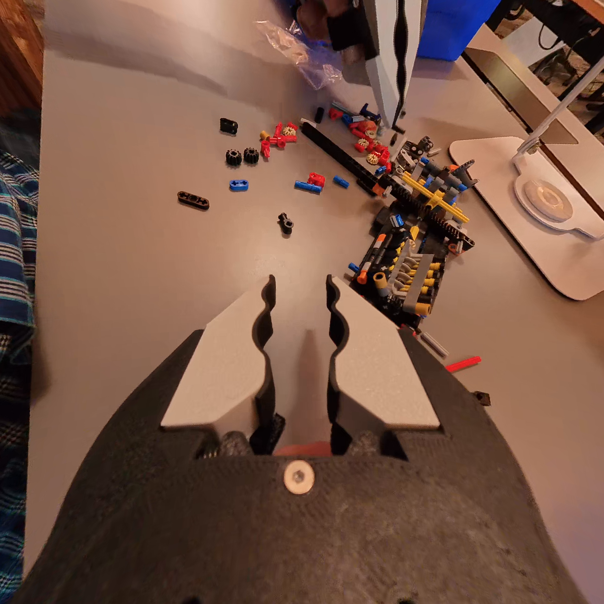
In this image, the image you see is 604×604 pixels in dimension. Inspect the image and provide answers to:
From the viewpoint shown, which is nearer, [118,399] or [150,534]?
[150,534]

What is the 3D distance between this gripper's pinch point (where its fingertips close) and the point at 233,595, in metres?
0.130

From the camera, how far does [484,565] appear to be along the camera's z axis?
0.039m

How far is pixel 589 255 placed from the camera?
0.925 ft

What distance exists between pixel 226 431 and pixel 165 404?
0.018m

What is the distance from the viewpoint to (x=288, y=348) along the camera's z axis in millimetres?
167

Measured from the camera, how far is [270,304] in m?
0.127

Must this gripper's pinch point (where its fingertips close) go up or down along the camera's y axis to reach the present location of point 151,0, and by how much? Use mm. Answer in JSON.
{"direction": "up", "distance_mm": 332}

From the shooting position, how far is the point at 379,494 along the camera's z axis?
4.7 cm

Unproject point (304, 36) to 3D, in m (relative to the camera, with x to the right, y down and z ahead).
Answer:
(0.003, -0.343, 0.328)

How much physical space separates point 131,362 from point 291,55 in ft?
1.189

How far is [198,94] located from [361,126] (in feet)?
0.558

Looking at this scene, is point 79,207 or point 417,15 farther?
point 417,15

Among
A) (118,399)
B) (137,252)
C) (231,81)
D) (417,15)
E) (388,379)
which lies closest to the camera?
(388,379)

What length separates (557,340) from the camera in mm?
224

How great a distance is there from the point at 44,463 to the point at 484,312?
30.2 cm

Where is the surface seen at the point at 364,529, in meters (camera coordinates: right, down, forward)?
(0.011, 0.038, 0.043)

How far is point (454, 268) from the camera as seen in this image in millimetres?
231

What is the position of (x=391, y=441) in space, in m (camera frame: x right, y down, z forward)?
(0.022, 0.035, 0.064)

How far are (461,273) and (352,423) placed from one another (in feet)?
0.705

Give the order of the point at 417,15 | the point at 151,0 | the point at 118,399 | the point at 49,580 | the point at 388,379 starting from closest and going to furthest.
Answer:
1. the point at 49,580
2. the point at 388,379
3. the point at 118,399
4. the point at 417,15
5. the point at 151,0

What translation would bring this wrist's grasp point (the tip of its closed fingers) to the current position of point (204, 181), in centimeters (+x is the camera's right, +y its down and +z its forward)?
(-8.0, -8.3, 5.3)

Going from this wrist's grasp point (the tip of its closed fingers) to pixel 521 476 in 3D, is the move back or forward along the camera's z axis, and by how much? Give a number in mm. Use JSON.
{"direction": "back", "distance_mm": 99}

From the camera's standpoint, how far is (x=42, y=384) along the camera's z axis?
12.9 centimetres

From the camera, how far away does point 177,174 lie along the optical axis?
202 mm

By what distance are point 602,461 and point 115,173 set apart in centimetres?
41.7

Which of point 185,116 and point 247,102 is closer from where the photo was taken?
point 185,116
